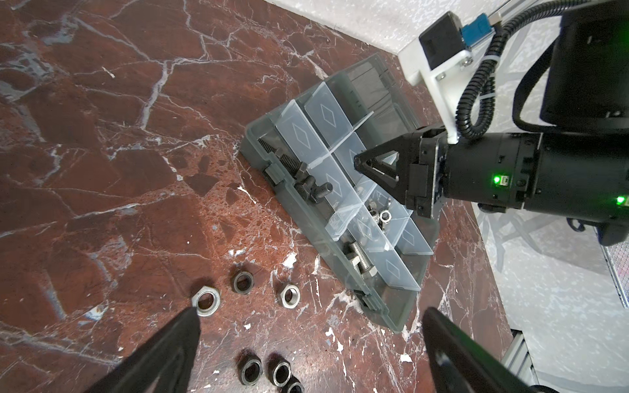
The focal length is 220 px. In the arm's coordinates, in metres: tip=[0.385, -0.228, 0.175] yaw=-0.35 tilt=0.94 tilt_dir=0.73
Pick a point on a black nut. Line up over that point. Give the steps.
Black nut: at (243, 279)
Spot straight below the gripper: (223, 297)
Offset right in the image ≈ 0.018 m
Offset up in the image ≈ 0.016 m
Image right, in the arm's axes = (cos(yaw), sin(yaw)) = (cos(-0.35), sin(-0.35)) = (0.939, -0.343)
Image up, in the arm's axes = (-sin(yaw), cos(yaw)) = (0.343, 0.939)
Move = offset right * image right + offset up * image up = 0.018 * (0.939, -0.343) + 0.016 * (0.343, 0.939) = (0.022, 0.009) m
Goal = tip + move = (0.385, -0.228) + (0.022, 0.009) = (0.407, -0.219) m
Length of the move = sqrt(0.022^2 + 0.009^2) = 0.024 m
Lined up to begin with (within 0.02 m)? 0.024 >= 0.02, so no
